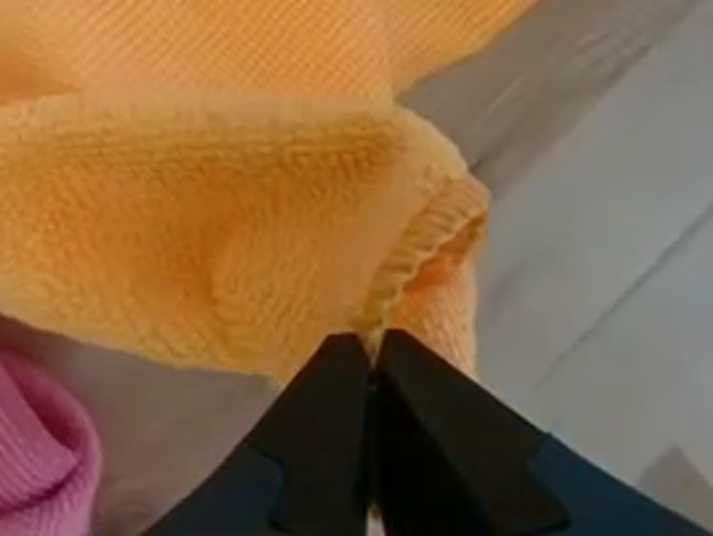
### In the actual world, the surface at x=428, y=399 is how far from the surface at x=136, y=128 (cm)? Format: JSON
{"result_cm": 6.7}

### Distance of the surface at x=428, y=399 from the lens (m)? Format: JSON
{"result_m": 0.086}

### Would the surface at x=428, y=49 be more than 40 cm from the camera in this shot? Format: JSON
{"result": false}

